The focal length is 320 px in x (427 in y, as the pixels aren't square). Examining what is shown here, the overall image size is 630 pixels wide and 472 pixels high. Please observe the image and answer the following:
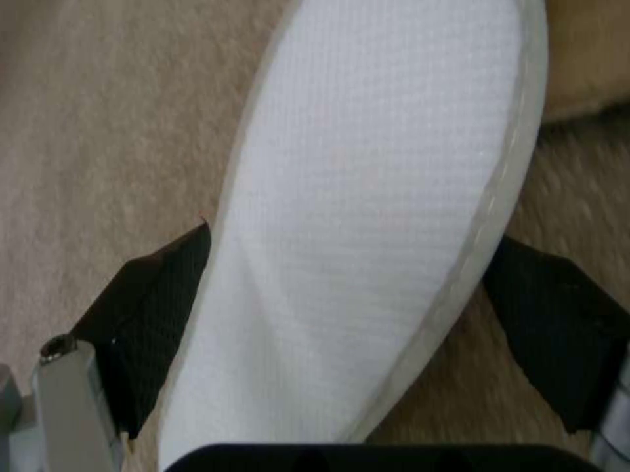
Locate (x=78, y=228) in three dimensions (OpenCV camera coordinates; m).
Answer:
(-0.272, -0.007, 0.363)

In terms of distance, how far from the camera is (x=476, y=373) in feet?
0.485

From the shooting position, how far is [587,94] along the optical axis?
0.453 ft

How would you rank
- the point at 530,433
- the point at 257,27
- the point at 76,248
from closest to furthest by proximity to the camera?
the point at 530,433 < the point at 257,27 < the point at 76,248

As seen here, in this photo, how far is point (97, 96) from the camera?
0.390 m

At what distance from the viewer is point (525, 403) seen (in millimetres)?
136

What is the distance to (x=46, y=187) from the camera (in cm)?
42.2

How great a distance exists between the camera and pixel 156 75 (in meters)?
0.325

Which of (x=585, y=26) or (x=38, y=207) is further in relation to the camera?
(x=38, y=207)

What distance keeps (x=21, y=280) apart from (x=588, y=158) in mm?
561

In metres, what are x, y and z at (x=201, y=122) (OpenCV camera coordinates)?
(-0.098, -0.073, 0.275)

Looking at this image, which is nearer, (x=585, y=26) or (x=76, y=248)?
(x=585, y=26)

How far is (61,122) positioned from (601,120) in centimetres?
56.3

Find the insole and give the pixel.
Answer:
(367,216)

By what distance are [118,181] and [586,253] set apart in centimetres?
38.2

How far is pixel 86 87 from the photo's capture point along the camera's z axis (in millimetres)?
408

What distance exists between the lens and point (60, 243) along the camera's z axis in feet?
1.245

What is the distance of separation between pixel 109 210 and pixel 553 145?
1.236 feet
